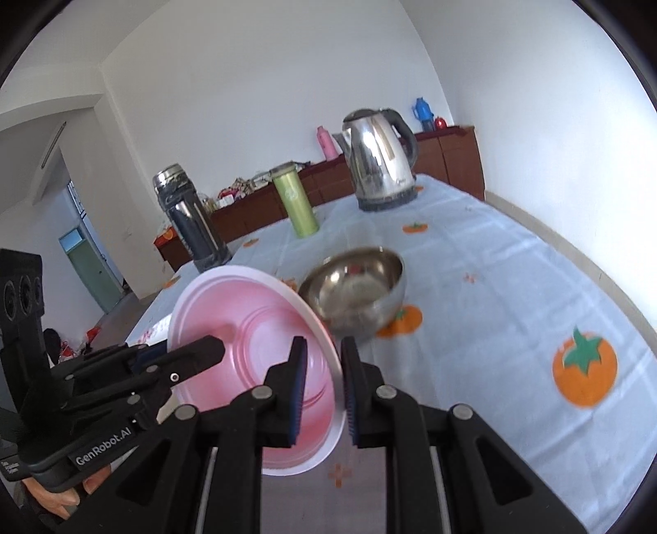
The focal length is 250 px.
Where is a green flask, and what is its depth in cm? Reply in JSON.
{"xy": [297, 203], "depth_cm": 56.9}
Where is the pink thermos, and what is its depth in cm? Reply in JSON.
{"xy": [327, 142], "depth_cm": 216.3}
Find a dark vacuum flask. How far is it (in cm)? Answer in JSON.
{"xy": [189, 214], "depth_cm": 59.8}
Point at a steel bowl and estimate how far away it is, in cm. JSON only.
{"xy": [357, 288], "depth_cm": 29.7}
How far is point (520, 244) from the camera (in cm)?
28.4
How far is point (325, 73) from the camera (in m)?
1.87
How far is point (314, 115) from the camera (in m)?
2.13
